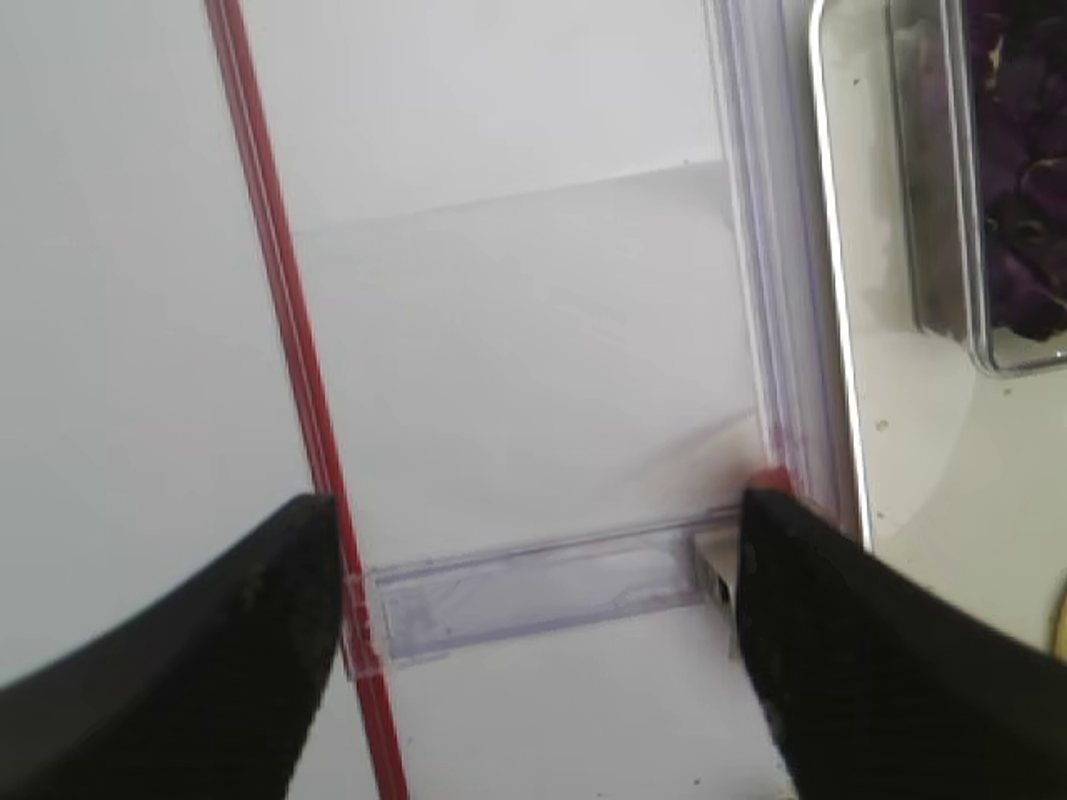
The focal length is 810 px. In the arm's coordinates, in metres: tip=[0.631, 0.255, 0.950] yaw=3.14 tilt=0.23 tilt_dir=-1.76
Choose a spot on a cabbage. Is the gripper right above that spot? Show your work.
Cabbage: at (1017, 37)
Going straight down, the gripper lands at: (512, 366)
Error right in the image ~ 0.159 m
Error up in the image ~ 0.106 m
Image right, in the arm's axes = (cos(yaw), sin(yaw)) = (cos(3.14), sin(3.14)) = (-1.000, 0.002)
Image up, in the arm's axes = (-sin(yaw), cos(yaw)) = (-0.002, -1.000)
Move = error right * image right + error up * image up = 0.159 * (-1.000, 0.002) + 0.106 * (-0.002, -1.000) = (-0.159, -0.106) m
New position = tip + move = (0.631, 0.255) + (-0.159, -0.106) = (0.472, 0.149) m
Length of the move = sqrt((-0.159)**2 + (-0.106)**2) = 0.191 m
Lined up (within 0.02 m)? 0.191 >= 0.02, so no
